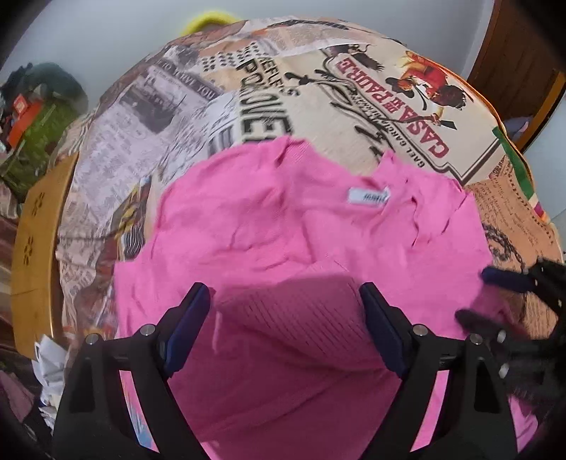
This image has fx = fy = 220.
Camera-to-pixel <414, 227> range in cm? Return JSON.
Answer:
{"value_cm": 16.8}
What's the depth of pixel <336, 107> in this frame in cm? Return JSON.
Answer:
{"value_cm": 23.1}
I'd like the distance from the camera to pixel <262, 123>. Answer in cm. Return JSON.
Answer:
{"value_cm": 17.0}
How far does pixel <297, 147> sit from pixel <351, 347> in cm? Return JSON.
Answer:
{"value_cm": 13.6}
